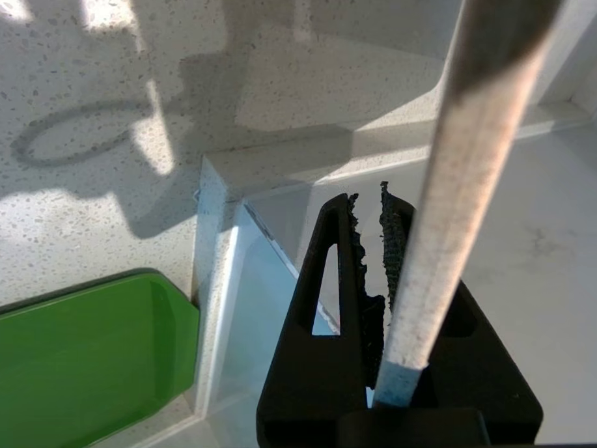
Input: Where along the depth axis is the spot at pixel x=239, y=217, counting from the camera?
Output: 33.0 centimeters
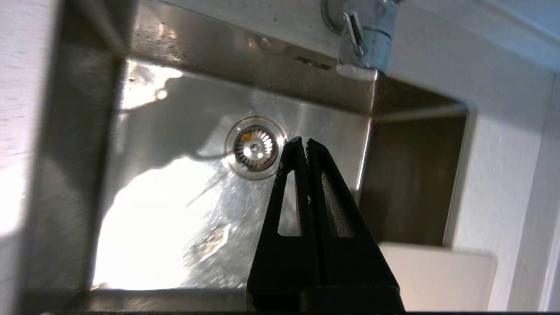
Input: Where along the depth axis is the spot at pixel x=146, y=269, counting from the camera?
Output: 40.9 centimeters
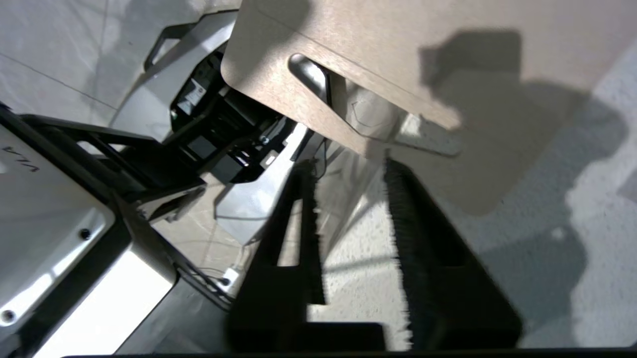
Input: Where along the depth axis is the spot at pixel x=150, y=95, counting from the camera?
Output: 96.0 centimeters
